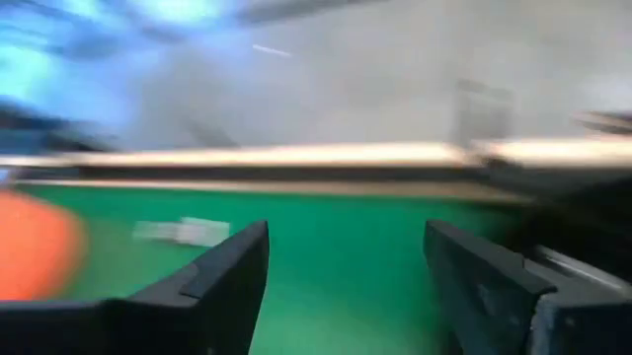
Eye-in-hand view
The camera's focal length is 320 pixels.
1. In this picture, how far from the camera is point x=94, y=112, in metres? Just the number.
2.028
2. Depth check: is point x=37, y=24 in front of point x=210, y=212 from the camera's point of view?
no
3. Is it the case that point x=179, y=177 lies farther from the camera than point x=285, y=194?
yes
